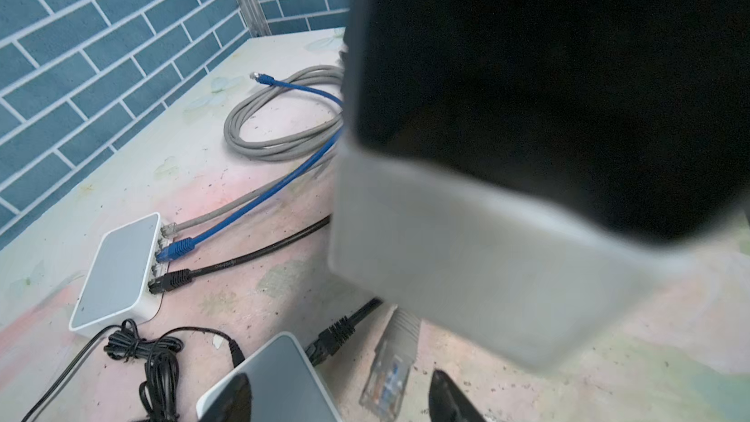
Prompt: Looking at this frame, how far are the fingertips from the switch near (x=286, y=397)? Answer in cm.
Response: Around 10.1 centimetres, I'd say.

